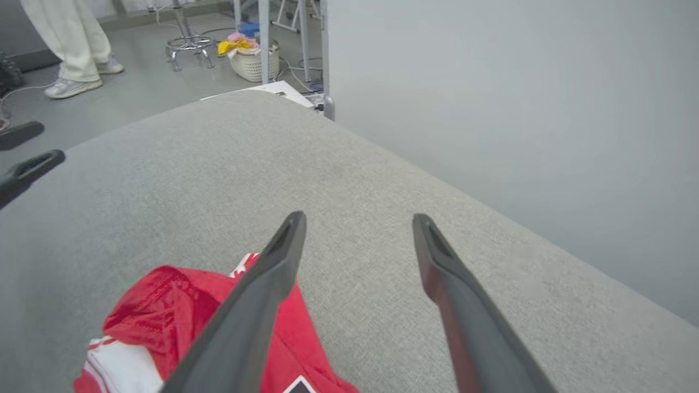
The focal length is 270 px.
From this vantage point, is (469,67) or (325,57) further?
(325,57)

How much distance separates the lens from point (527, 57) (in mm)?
404

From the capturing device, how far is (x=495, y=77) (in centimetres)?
45.2

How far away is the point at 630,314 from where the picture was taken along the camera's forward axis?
26.6 centimetres

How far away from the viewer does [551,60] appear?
38.4 cm

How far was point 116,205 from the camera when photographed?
0.34 meters

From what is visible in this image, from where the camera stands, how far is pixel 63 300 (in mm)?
263

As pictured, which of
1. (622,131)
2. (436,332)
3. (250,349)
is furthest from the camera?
(622,131)

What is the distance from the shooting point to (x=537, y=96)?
42.0cm

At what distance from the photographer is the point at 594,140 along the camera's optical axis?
1.282ft

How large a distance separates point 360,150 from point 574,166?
351 mm

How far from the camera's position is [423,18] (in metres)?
0.49

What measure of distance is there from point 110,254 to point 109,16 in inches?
129.10

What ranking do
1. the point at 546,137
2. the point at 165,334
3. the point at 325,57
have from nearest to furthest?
the point at 165,334 → the point at 546,137 → the point at 325,57

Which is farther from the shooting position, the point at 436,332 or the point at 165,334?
the point at 436,332

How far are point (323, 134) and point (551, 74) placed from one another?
364mm

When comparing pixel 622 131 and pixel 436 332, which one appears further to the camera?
pixel 622 131

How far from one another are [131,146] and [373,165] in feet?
1.32

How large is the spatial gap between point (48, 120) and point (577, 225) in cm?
233.6

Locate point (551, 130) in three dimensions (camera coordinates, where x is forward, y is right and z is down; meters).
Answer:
(0.428, 0.332, -0.107)

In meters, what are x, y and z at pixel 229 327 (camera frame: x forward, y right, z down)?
(0.062, -0.027, 0.030)

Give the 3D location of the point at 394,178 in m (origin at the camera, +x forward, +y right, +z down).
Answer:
(0.389, 0.068, -0.025)

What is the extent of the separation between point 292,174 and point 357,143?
13.5 centimetres
